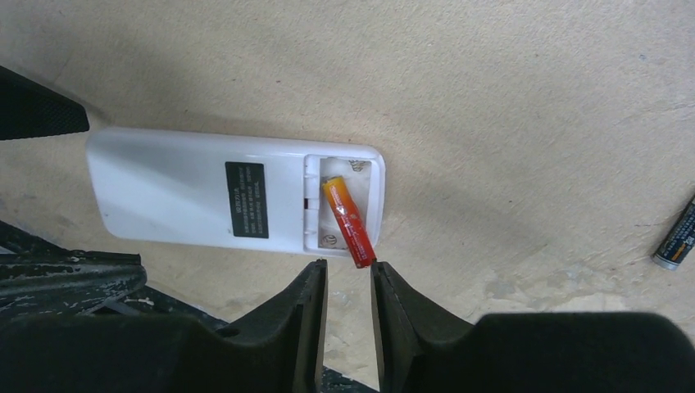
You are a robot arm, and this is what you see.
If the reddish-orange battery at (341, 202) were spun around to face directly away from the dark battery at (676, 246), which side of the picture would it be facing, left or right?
left
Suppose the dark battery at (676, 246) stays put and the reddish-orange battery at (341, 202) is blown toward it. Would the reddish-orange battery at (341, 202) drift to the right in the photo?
yes
